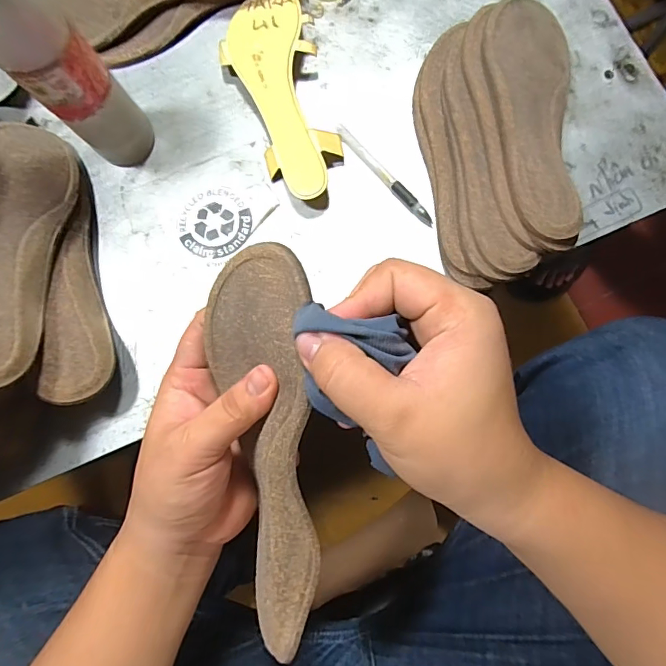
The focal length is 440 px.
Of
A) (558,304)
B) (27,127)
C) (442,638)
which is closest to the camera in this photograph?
(442,638)

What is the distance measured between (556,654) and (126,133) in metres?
0.56

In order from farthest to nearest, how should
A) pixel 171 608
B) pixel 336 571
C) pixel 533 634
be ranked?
pixel 336 571
pixel 533 634
pixel 171 608

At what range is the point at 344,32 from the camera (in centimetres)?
45.4

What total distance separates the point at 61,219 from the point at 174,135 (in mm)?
133

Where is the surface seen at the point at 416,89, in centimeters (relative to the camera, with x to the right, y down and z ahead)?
(8.3, -23.8, 42.7)

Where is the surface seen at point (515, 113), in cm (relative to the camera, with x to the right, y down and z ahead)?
(16.0, -19.0, 37.3)

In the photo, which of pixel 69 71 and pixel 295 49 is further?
pixel 295 49

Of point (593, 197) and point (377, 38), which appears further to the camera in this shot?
point (377, 38)

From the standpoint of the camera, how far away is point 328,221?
0.42 meters

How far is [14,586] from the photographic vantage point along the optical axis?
0.35 meters

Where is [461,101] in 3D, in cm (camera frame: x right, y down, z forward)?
(11.7, -20.9, 39.2)

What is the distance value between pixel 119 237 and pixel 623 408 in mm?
459

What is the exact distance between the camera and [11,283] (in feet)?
1.21

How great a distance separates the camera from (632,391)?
0.30 m

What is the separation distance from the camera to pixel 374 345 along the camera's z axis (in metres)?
0.21

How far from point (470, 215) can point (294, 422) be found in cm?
24.3

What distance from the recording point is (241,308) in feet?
0.86

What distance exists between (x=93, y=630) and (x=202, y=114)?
434 millimetres

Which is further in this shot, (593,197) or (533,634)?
(593,197)

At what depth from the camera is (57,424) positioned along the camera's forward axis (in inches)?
16.09

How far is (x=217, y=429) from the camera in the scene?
10.03 inches

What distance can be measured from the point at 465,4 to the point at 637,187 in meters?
0.25
